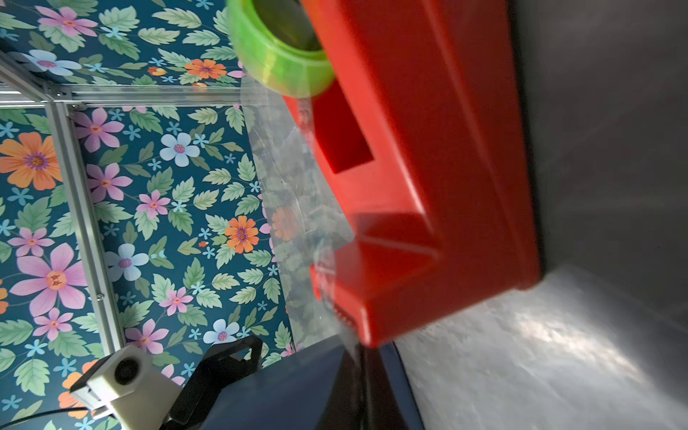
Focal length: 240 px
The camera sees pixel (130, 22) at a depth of 42.7 cm.
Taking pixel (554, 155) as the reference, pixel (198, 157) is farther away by 61.4 cm.
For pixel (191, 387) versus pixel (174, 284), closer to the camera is pixel (191, 387).
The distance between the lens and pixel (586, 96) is 6.6 cm.
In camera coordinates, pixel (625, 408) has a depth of 7.2 cm.
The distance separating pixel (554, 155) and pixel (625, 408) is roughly 7.5 cm.
